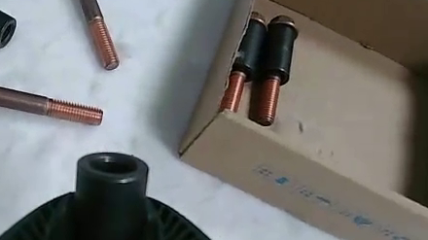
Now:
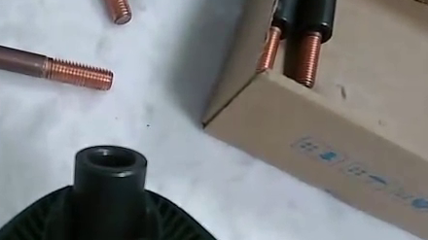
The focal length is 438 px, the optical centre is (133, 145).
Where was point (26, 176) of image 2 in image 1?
[29, 197]
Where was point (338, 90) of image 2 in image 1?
[296, 125]
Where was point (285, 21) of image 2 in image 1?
[249, 68]
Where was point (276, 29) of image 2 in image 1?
[241, 74]
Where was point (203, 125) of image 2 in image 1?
[180, 155]
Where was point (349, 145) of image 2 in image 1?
[296, 170]
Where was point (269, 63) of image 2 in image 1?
[235, 102]
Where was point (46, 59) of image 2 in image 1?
[47, 100]
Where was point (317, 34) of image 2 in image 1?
[276, 78]
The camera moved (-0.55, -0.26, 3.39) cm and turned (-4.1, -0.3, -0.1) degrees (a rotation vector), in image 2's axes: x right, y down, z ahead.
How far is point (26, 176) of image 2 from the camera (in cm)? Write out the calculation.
Match in image 1: (29, 197)
Lens distortion: small
Corrected for the turn = (29, 197) rotated by (4.1, 0.3, 0.1) degrees = (32, 165)
Disparity in y = 165 − 176 = -11 px
Pixels from centre = 165 − 145 = 20 px
Depth = (focal length × move down − pixels from centre × move ahead) ÷ disparity = (438 × (-0.26) − 20 × 3.39) ÷ (-11) = (-113.88 − 67.8) ÷ (-11) = -181.68 ÷ (-11) = 16.5 cm
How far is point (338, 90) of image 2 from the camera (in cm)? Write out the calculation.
Match in image 1: (296, 125)
Lens distortion: small
Corrected for the turn = (296, 125) rotated by (4.1, 0.3, 0.1) degrees = (300, 94)
Disparity in x = 300 − 338 = -38 px
Pixels from centre = 300 − 133 = 167 px
Depth = (focal length × move right − pixels from centre × move ahead) ÷ disparity = (438 × (-0.55) − 167 × 3.39) ÷ (-38) = (-240.9 − 566.13) ÷ (-38) = -807.03 ÷ (-38) = 21.2 cm
